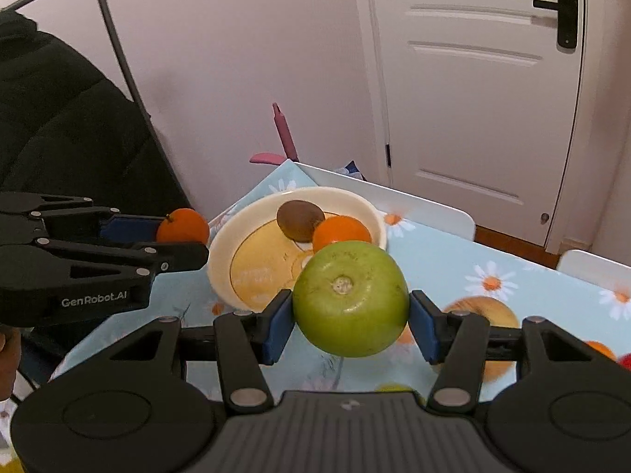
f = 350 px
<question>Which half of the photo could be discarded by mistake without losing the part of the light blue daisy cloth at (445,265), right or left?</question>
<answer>left</answer>
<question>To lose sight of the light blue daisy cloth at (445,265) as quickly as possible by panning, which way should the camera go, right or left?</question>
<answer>left</answer>
